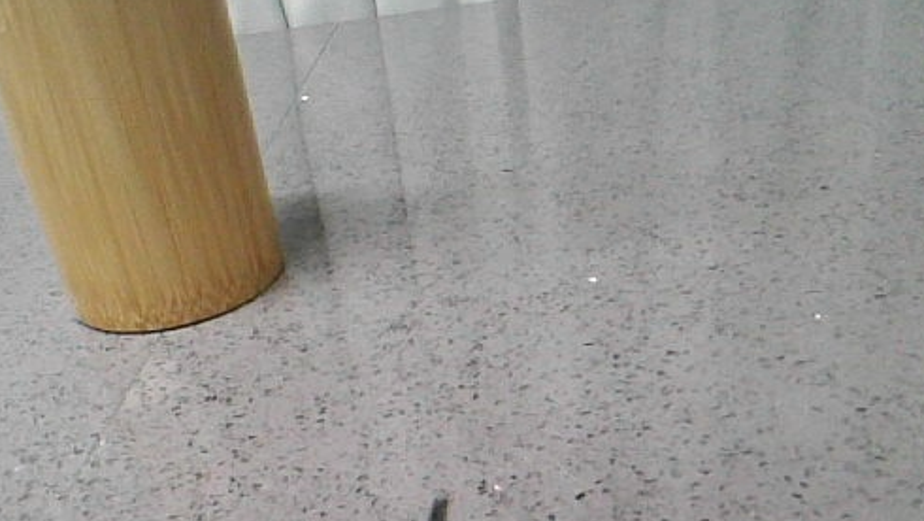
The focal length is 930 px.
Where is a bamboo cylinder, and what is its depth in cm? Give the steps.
Pixel: (134, 123)
Edges: (10, 141), (245, 87)
Size in the image = √((245 − 10)² + (141 − 87)²) = 241 px
Real size ≈ 7.8 cm
Distance = focal length × real size / size in the image = 930 × 7.8 / 241 = 30.1 cm
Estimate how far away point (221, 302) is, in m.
0.326
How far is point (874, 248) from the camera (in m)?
0.299
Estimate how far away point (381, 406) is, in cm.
26.4
